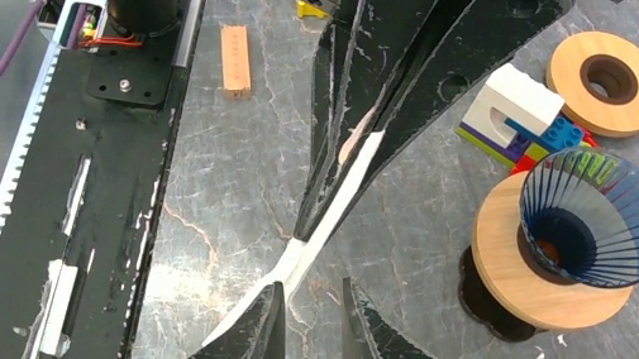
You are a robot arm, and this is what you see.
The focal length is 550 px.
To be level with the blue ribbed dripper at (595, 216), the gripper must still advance 6.8 inches.
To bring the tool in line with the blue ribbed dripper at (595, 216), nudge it right.
